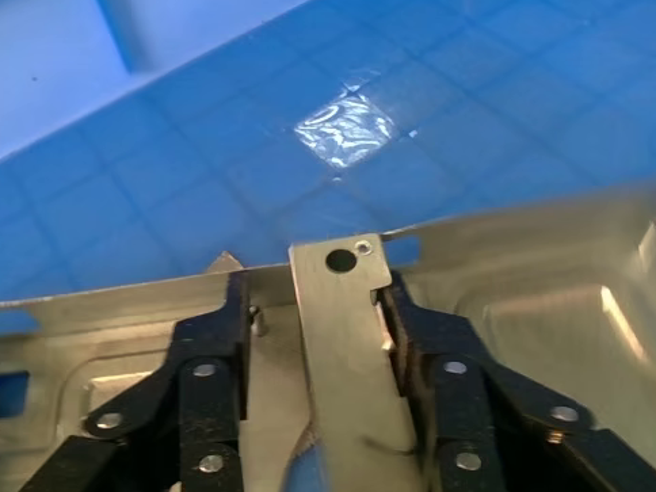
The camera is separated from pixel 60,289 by 18 cm.
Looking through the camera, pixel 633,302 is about 17 cm away.
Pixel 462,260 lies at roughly 18 cm from the camera.
